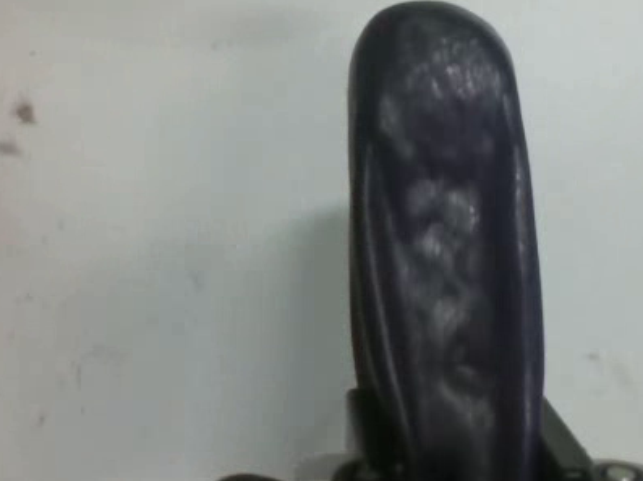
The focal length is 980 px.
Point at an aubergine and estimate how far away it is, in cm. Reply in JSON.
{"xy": [444, 269], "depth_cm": 16.3}
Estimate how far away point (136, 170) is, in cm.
28.5
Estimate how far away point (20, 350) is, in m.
0.276
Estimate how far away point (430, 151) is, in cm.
16.9
